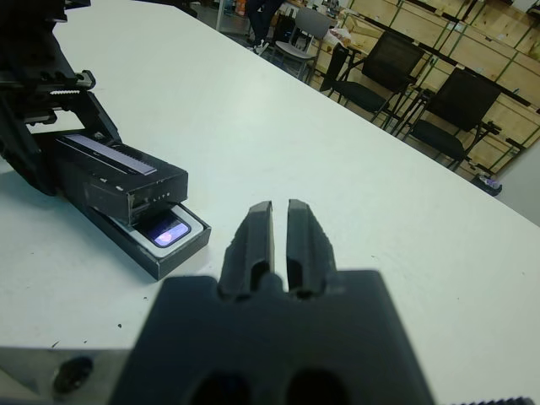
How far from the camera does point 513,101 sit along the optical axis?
2.016 m

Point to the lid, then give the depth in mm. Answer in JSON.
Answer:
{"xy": [119, 173], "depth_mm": 165}

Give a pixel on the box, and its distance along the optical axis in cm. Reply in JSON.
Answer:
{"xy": [173, 254], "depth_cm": 16.9}

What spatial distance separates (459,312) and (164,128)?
380 millimetres

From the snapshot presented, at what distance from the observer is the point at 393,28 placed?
2.446 meters

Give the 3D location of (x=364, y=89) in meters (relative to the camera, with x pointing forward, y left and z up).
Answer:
(2.226, -0.761, 1.128)

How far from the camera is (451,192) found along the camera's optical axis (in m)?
0.461

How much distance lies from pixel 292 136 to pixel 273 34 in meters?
3.359

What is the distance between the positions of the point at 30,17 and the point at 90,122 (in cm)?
7.9

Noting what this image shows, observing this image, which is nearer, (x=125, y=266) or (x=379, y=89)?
(x=125, y=266)

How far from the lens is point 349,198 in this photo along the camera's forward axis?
1.076ft

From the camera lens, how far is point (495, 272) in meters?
0.323

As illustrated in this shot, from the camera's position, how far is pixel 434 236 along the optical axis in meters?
0.332

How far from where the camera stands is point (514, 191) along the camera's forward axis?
7.087ft

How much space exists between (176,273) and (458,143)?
2552 millimetres

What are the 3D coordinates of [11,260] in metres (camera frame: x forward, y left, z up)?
(0.149, 0.165, -0.027)

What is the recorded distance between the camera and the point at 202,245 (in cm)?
19.8

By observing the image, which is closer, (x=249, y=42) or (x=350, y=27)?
(x=350, y=27)

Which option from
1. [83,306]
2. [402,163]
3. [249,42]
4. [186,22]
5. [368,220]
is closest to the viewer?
[83,306]
